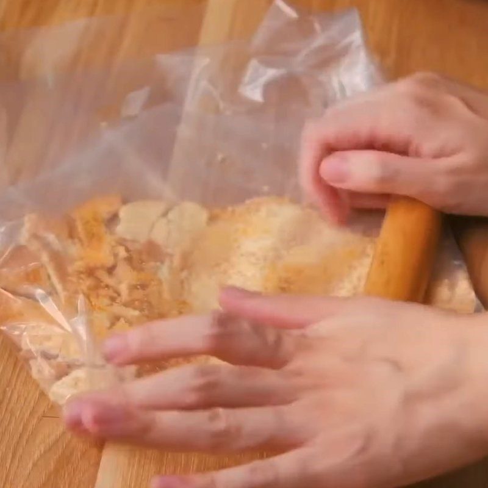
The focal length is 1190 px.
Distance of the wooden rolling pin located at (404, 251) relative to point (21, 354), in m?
Around 0.148 metres
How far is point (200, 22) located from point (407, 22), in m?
Around 0.095 metres
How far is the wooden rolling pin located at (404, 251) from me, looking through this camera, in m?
Around 0.449 metres
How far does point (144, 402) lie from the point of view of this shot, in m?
Around 0.389 metres
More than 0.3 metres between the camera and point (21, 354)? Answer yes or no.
Yes
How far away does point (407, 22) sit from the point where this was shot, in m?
Around 0.550 metres
